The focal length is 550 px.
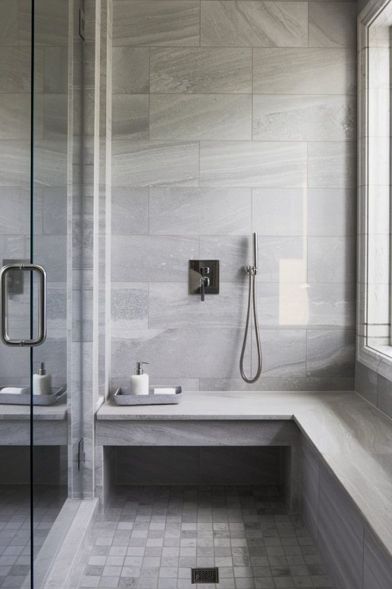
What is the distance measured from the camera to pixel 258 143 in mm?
3135

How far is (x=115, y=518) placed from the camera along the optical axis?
2.76 meters

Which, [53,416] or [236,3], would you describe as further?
[236,3]

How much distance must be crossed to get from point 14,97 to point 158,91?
5.43ft

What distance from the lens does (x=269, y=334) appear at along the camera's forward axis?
10.4ft

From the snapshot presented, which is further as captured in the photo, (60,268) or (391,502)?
(60,268)

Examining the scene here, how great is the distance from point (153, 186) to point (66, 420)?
1414 millimetres

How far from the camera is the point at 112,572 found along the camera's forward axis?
2269 mm

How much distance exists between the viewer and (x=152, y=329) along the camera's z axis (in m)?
3.17

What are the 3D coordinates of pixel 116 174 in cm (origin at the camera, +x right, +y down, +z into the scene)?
(-45, -68, 313)

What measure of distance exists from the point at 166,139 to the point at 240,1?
889 mm

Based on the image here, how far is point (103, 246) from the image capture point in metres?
2.99

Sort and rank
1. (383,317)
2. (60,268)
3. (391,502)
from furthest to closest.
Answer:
(383,317) → (60,268) → (391,502)

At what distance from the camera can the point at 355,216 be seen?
3160 mm

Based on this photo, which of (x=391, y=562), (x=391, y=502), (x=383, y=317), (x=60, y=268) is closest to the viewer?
(x=391, y=562)

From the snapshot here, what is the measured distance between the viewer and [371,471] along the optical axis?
208 cm

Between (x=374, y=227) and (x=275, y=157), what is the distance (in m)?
0.68

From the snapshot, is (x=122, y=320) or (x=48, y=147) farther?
(x=122, y=320)

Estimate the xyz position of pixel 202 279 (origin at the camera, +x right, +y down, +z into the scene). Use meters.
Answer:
(0.04, -0.08, 3.13)

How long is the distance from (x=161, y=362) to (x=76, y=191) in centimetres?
109

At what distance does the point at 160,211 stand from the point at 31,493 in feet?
5.73

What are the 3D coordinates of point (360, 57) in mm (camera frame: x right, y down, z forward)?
(921, -1329, 3073)

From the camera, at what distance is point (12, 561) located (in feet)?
5.56
